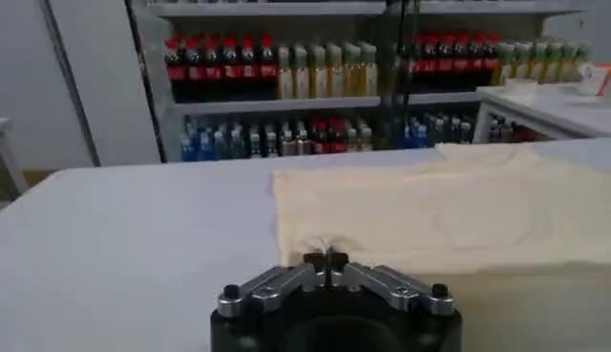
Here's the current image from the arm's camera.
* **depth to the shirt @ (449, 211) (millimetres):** 446
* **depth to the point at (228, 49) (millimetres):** 1235
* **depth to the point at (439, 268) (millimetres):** 345
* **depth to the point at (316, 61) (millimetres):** 1293
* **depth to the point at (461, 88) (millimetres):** 1416
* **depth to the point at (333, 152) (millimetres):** 1438
